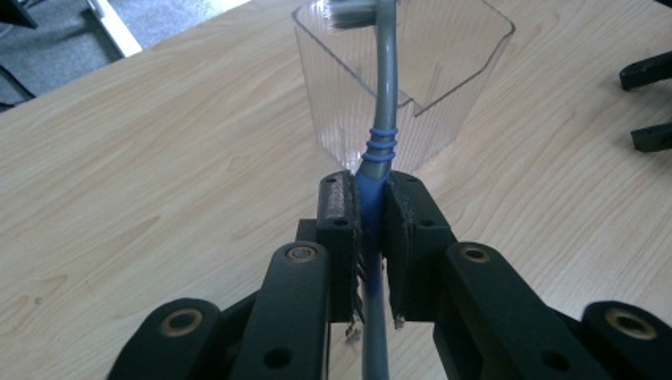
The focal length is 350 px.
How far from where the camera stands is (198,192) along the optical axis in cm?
27.5

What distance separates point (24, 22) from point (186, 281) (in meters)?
1.44

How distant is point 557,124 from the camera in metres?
0.31

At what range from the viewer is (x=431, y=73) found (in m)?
0.29

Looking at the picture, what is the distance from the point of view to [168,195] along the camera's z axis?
27.4 cm

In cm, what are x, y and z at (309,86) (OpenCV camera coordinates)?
(-1.8, -7.2, 23.8)

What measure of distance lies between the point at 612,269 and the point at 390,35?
0.26 m

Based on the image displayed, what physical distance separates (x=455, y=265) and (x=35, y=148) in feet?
1.22

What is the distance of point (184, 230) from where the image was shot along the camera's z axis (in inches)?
10.18

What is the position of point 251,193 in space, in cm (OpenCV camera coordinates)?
(-6.8, 0.3, 27.4)

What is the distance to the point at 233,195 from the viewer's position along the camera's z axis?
0.897 ft

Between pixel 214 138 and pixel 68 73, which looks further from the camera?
pixel 68 73

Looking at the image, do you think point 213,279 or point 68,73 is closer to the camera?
point 213,279

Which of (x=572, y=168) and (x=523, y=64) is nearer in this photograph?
(x=572, y=168)

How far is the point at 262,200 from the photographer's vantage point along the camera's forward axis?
0.27 metres

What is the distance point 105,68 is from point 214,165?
7.09 inches

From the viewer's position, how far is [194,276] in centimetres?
24.1
